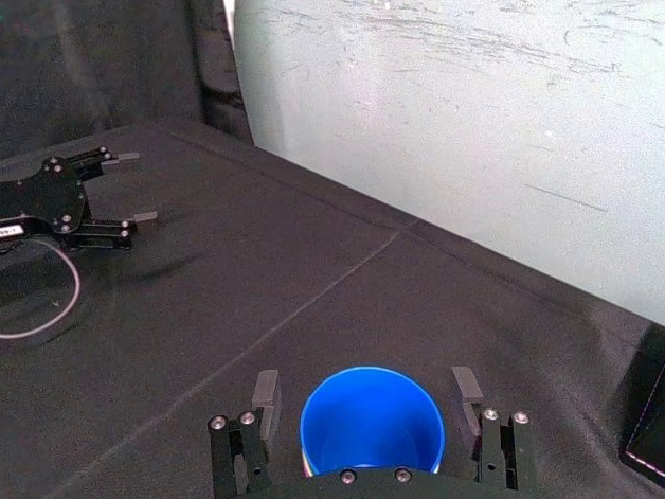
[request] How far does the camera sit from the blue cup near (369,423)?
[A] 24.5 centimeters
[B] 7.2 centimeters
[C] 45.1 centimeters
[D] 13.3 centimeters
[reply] [A]
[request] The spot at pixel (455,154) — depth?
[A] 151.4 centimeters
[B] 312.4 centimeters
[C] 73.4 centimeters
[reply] [C]
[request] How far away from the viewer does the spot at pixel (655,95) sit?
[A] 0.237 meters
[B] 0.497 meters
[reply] [B]
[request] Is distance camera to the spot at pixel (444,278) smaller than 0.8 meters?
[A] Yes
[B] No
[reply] [A]
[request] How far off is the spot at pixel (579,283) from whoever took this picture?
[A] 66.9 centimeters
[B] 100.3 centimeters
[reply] [A]
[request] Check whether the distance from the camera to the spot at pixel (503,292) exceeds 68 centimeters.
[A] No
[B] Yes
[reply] [A]
